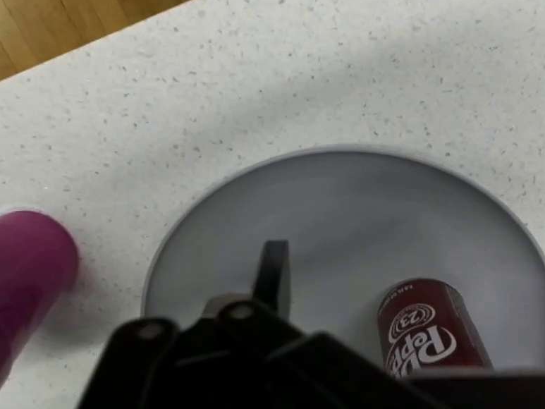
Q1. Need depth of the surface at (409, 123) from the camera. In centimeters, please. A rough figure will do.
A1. About 28 centimeters.

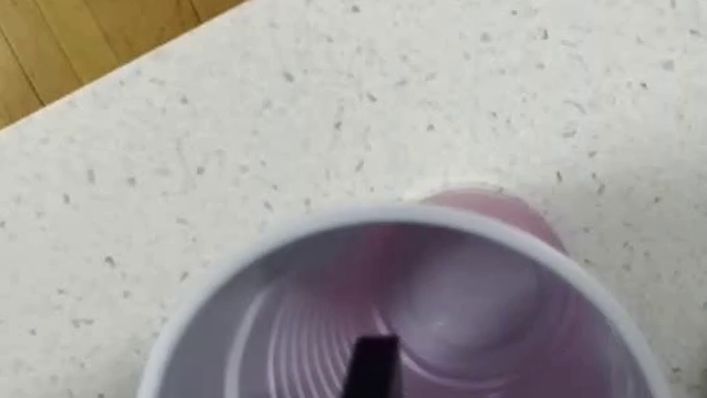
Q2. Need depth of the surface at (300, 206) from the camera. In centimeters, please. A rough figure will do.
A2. About 27 centimeters.

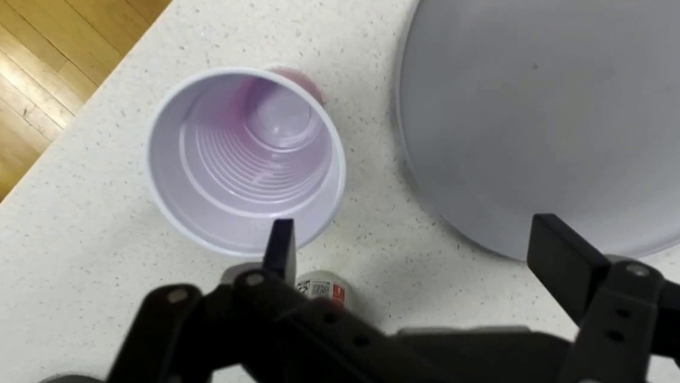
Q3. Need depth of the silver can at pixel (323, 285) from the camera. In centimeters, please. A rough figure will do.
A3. About 34 centimeters.

